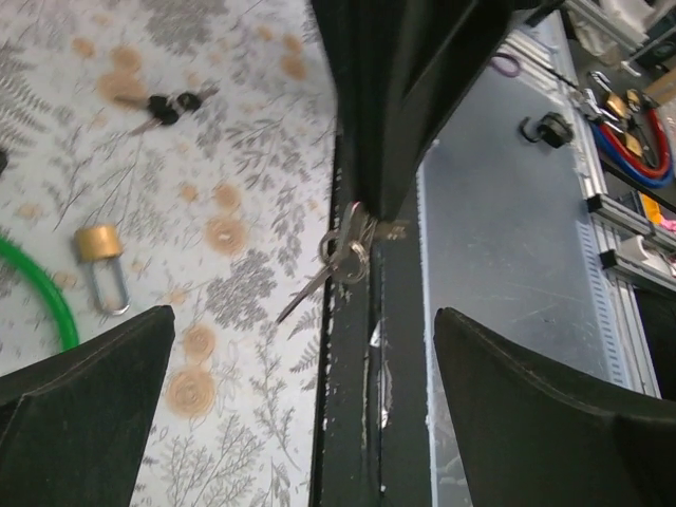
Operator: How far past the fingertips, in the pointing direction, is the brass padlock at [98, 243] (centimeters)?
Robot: 15.7 cm.
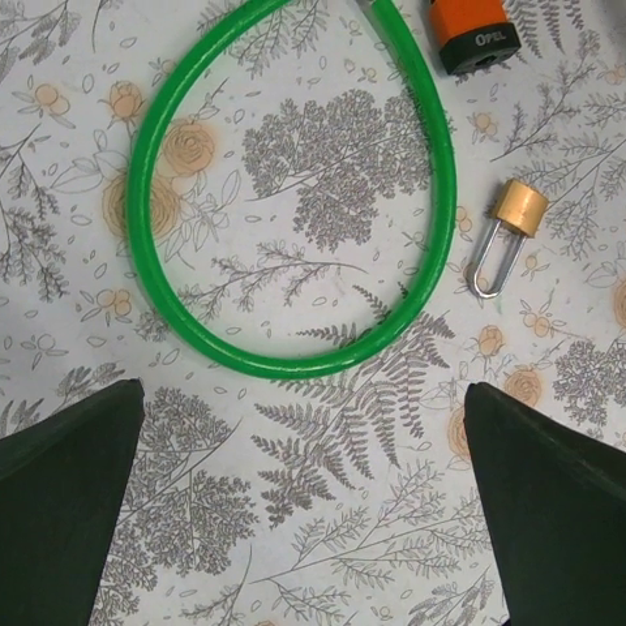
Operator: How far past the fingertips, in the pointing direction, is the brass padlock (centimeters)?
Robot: 18.7 cm.
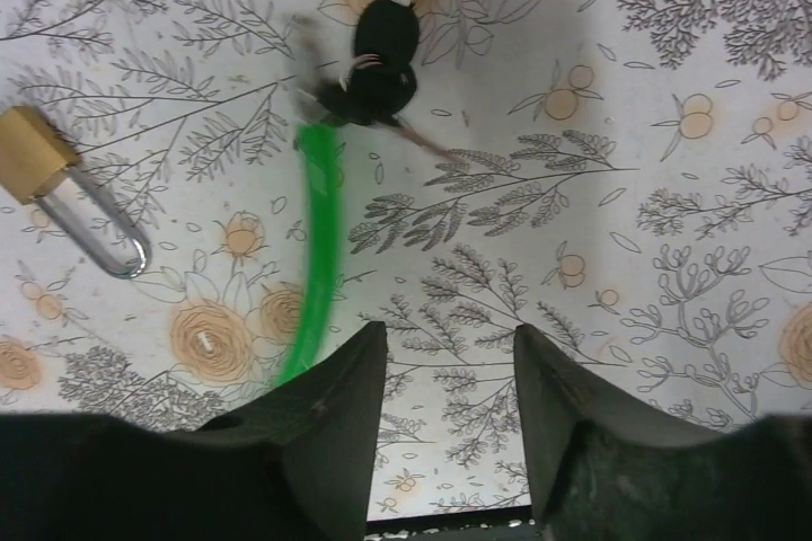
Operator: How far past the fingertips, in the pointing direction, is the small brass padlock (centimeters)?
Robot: 7.3 cm.
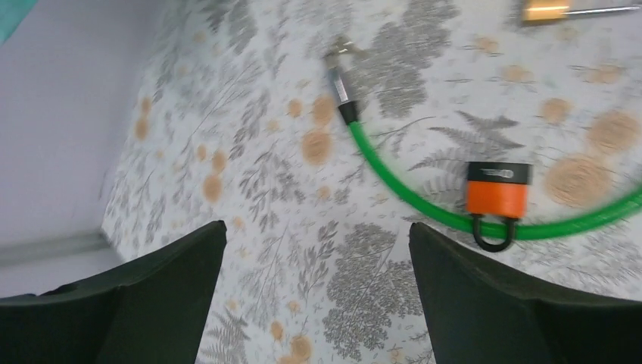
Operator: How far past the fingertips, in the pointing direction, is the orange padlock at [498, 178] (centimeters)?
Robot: 8.4 cm.
